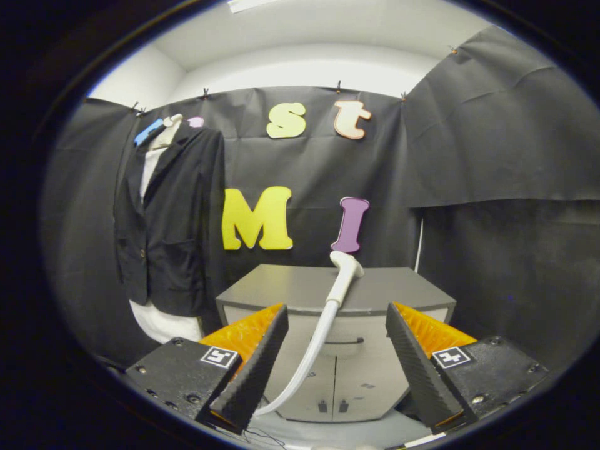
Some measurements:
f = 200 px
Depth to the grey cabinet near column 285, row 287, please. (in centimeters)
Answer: About 49.0 cm
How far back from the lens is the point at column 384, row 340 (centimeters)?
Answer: About 33.8 cm
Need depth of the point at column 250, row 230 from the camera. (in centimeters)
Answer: About 88.8 cm
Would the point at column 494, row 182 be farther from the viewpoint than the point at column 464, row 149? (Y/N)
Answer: N
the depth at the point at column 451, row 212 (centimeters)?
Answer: About 57.0 cm
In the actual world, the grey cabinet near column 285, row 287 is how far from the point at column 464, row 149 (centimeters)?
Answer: About 69.9 cm
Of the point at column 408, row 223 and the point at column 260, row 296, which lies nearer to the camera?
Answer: The point at column 260, row 296
